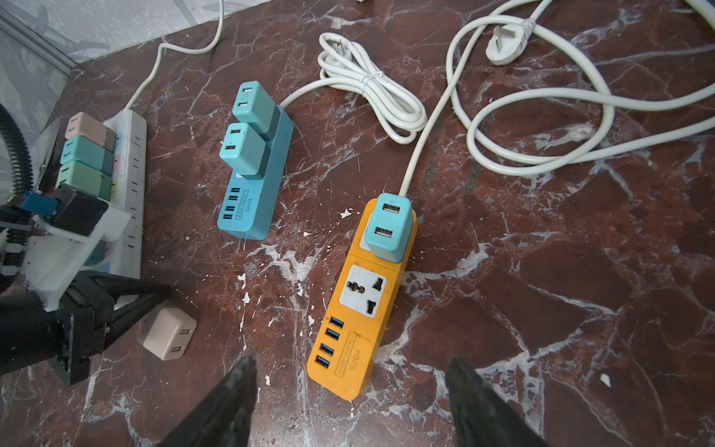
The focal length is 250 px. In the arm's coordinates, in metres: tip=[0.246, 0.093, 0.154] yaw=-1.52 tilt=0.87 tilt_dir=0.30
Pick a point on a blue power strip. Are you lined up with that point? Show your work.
Blue power strip: at (251, 196)
Spot straight below the gripper: (396, 347)
Error right in the image ≈ -0.150 m
Error up in the image ≈ 0.146 m
Image right, in the arm's axes = (cos(yaw), sin(yaw)) = (cos(-1.52), sin(-1.52)) = (0.051, -0.999)
Image up, in the arm's axes = (-sin(yaw), cos(yaw)) = (0.999, 0.051)
Move = error right * image right + error up * image up = -0.150 * (0.051, -0.999) + 0.146 * (0.999, 0.051) = (0.138, 0.157) m
Target = tip + move = (0.246, 0.093) + (0.138, 0.157) = (0.384, 0.250) m
Distance to move = sqrt(0.138^2 + 0.157^2) = 0.209 m
Lined up (within 0.02 m)? 0.209 >= 0.02, so no
